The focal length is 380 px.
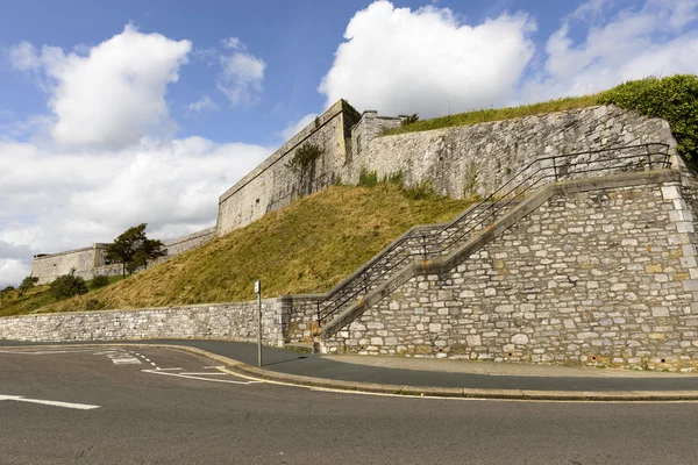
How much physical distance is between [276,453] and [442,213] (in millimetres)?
15769

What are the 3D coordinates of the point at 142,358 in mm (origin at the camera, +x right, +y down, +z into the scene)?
(-7318, 4473, 13609)

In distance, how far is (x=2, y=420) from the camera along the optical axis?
5.47 m

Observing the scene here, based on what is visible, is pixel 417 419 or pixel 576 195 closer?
pixel 417 419

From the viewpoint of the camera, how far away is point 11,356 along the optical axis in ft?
50.0

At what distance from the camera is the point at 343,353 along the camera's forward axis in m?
11.8

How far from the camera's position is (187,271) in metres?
26.7

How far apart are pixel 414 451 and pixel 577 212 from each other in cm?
914

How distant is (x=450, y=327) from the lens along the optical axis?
11055mm

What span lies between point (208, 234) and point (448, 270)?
47011mm

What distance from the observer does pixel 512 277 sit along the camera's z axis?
10.9m

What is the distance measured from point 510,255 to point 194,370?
9.50 metres

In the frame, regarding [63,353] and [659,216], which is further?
[63,353]

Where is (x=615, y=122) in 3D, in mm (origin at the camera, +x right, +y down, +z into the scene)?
(9261, -3813, 13320)

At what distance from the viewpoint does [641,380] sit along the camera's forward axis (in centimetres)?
816

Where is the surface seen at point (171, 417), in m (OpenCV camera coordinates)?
(-2.61, 2.73, 5.65)

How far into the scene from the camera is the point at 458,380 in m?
8.19

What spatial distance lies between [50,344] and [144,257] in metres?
23.7

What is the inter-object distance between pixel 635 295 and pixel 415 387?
6.83 meters

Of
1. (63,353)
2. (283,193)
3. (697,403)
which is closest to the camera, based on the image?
(697,403)

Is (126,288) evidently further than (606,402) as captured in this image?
Yes

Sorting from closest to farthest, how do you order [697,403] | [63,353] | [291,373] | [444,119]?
[697,403], [291,373], [63,353], [444,119]

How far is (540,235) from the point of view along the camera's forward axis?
428 inches
